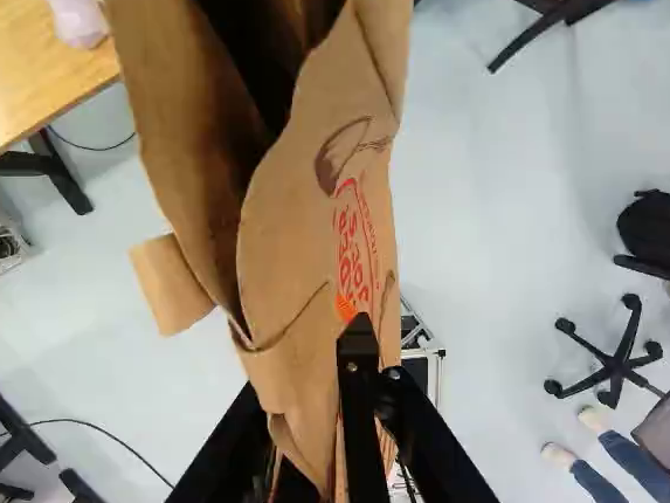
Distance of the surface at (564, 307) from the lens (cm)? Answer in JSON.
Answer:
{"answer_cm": 143.5}
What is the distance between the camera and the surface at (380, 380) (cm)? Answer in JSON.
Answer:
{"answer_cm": 12.6}
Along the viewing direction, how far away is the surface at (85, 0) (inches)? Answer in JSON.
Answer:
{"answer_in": 16.2}
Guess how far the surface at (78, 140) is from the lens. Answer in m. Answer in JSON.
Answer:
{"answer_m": 1.127}
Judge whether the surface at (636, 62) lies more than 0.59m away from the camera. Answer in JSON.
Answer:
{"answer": true}
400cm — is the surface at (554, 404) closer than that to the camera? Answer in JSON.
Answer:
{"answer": true}
